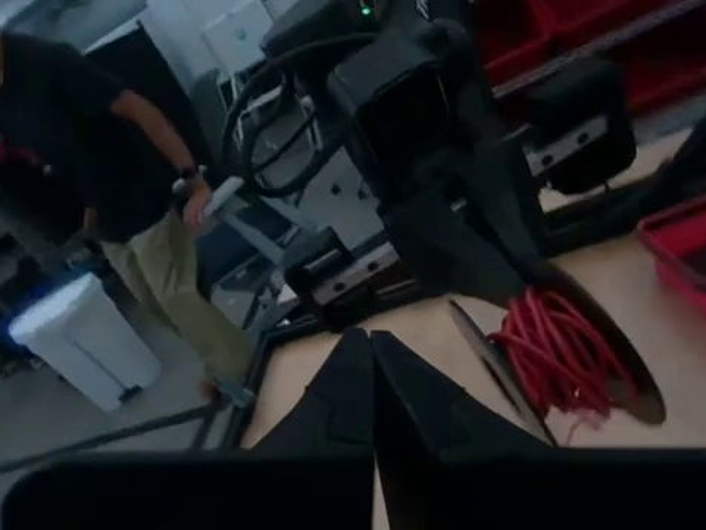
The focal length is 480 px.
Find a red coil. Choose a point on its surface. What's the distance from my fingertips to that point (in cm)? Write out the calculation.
Where the fingertips would meet: at (379, 352), depth ≈ 11.0 cm
Red coil: at (565, 365), depth ≈ 14.6 cm
Ahead = object depth − fingertip depth = 14.6 − 11.0 = 3.6 cm
Right of the fingertips ≈ 6.1 cm
Down from the fingertips ≈ 1.1 cm
Total distance = √(ahead² + right² + down²) = √(3.6² + 6.1² + 1.1²) = 7.2 cm
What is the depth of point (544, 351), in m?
0.15
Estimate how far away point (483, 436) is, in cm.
6.1
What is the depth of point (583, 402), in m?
0.15
